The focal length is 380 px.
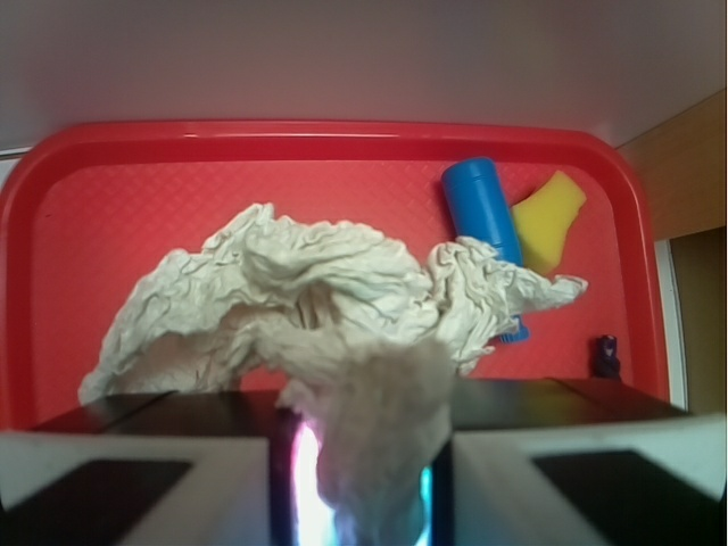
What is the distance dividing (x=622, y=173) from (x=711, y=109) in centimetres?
6.7

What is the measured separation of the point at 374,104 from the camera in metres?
0.21

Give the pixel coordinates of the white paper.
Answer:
(330, 308)

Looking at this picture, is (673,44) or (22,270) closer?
(673,44)

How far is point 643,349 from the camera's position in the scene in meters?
0.25

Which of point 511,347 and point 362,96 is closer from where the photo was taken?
point 362,96

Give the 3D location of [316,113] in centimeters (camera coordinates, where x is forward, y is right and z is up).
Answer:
(21.7, -1.7, 9.6)

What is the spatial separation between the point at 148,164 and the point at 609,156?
0.30m

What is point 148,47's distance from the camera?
15.7 cm

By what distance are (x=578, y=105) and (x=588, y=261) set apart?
0.345ft

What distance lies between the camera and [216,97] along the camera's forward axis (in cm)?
19.6

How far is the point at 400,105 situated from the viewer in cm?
21.4

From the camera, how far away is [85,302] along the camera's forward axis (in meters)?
0.21

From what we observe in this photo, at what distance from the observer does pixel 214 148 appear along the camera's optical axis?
21.8 centimetres

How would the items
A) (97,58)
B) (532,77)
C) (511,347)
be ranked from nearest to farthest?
1. (97,58)
2. (532,77)
3. (511,347)

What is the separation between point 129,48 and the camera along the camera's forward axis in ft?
0.51

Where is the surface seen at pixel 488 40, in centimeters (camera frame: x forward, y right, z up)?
(16.5, 6.6, 11.0)

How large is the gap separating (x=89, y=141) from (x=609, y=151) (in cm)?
33.3

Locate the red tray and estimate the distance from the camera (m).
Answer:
(228,141), 0.215 m
